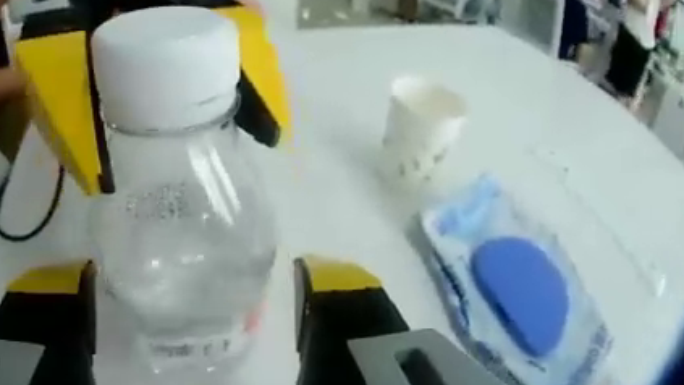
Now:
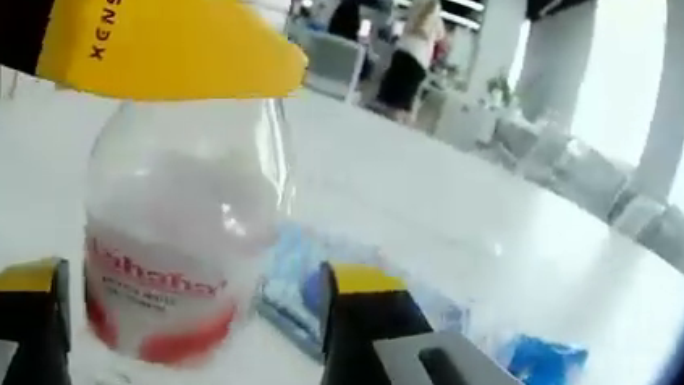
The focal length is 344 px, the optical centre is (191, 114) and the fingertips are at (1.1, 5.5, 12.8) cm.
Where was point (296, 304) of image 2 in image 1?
[459, 265]
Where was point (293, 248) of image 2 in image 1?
[476, 206]
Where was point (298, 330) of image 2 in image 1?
[451, 294]
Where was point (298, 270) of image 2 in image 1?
[474, 230]
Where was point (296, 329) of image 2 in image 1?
[451, 292]
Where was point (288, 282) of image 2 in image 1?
[459, 240]
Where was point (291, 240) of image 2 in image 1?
[477, 197]
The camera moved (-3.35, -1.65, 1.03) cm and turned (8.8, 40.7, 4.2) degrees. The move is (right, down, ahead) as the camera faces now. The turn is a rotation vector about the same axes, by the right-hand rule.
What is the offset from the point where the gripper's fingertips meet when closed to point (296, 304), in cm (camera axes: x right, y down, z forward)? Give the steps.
In image 1: (459, 265)
Lens distortion: too large to triangulate
Depth by eye ≈ 22.4 cm
Right of the camera ≈ 8.0 cm
Down from the camera ≈ 14.5 cm
From the fingertips = (right, down, depth) - fingertips = (8.0, 14.5, 22.4) - (1.1, 5.5, 12.8) = (6.9, 9.0, 9.6) cm
Between the fingers? no
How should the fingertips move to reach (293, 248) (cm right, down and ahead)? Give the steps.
In image 1: (476, 206)
Lens distortion: too large to triangulate
Depth by eye ≈ 27.7 cm
Right of the camera ≈ 9.0 cm
Down from the camera ≈ 11.7 cm
From the fingertips = (right, down, depth) - fingertips = (9.0, 11.7, 27.7) - (1.1, 5.5, 12.8) = (7.9, 6.2, 14.9) cm
Between the fingers? no
